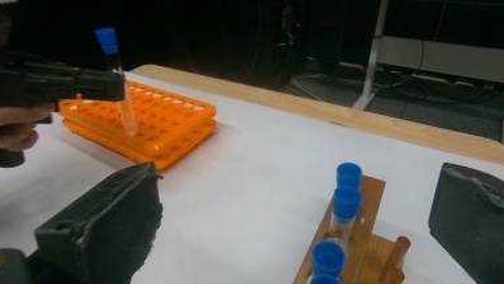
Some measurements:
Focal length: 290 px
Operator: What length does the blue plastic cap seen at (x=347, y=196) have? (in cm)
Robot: It measures roughly 2.1 cm.
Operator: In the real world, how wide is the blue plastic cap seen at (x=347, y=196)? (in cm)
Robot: Just about 1.4 cm.
